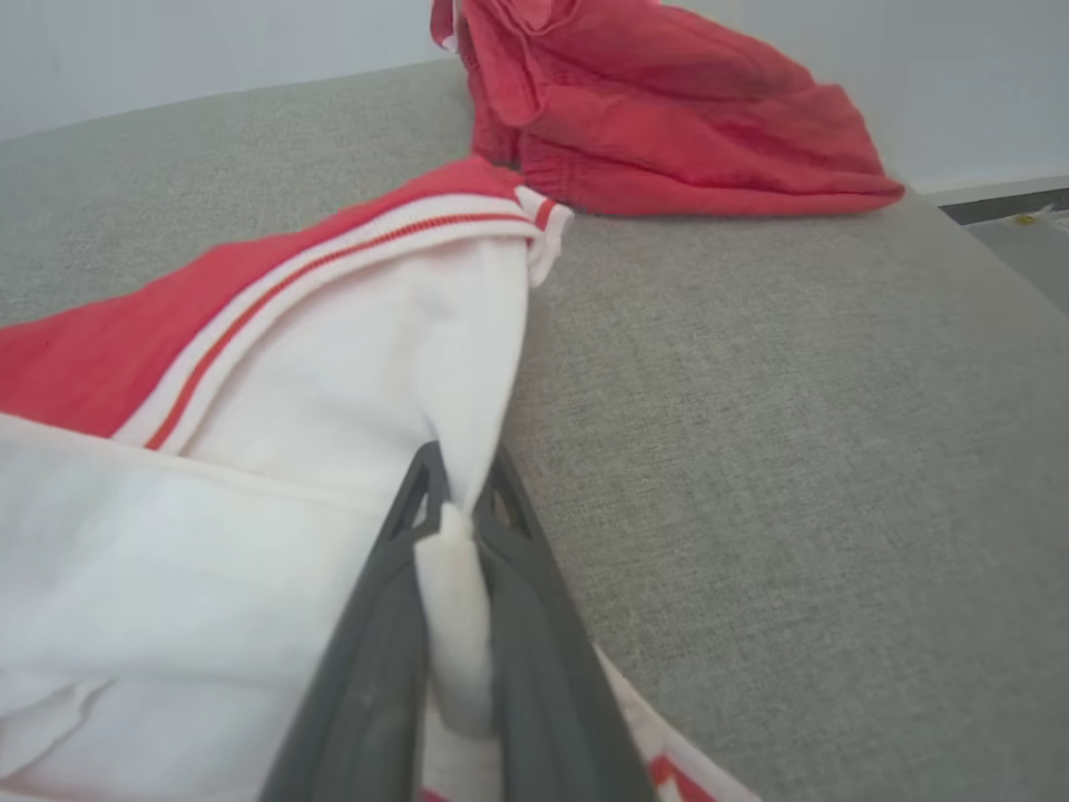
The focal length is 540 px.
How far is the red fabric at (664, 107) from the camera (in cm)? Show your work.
Actual size ≈ 14.2 cm
Edges: (476, 107), (854, 107)
Apparent size = 854 − 476 = 378 px
Depth = focal length × actual size / apparent size = 540 × 14.2 / 378 = 20.3 cm
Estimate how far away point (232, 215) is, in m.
0.22
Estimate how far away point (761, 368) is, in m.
0.16
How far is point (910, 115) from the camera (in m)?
0.58
